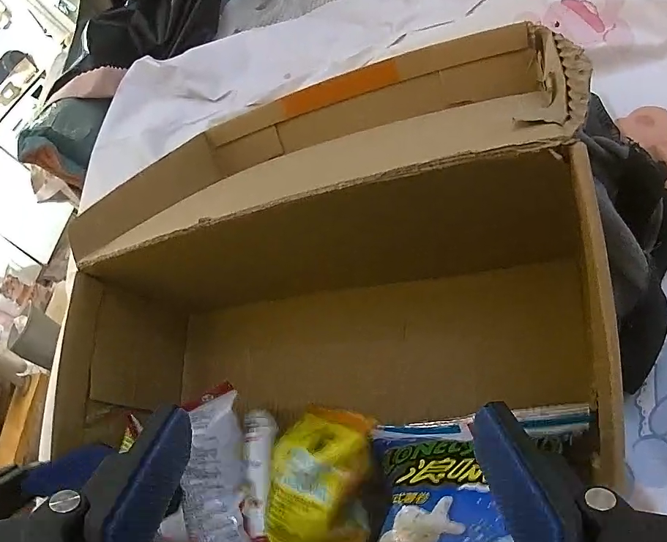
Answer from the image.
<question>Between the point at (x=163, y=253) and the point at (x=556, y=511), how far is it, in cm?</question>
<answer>Roughly 21.1cm in a straight line.</answer>
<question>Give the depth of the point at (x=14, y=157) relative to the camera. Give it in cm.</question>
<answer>The camera is 214.1cm from the point at (x=14, y=157).</answer>
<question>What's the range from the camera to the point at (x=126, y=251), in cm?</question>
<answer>Close to 22.5cm.</answer>
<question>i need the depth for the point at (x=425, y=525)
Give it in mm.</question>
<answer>Roughly 141mm.</answer>
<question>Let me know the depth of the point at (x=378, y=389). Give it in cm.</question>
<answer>That's 23.4cm.</answer>
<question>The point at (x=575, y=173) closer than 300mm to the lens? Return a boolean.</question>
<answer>True</answer>
